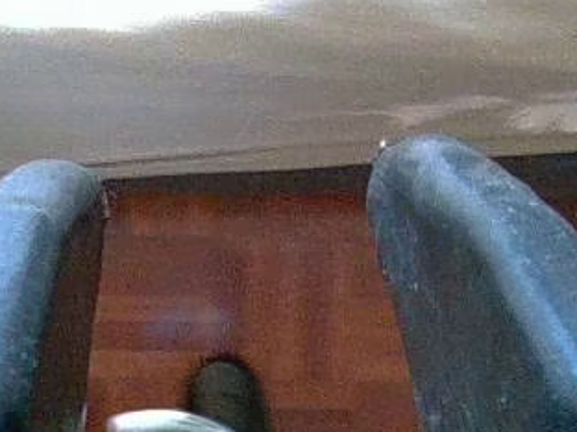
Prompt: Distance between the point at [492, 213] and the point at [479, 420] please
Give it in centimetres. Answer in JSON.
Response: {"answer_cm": 2.0}

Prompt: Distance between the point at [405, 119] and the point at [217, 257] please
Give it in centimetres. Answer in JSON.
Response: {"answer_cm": 35.0}

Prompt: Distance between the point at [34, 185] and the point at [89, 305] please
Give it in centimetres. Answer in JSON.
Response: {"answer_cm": 1.4}

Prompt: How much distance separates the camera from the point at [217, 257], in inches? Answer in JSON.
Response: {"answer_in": 26.0}

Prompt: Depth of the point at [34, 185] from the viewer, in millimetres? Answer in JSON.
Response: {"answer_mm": 76}

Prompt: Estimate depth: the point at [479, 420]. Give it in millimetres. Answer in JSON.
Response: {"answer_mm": 69}

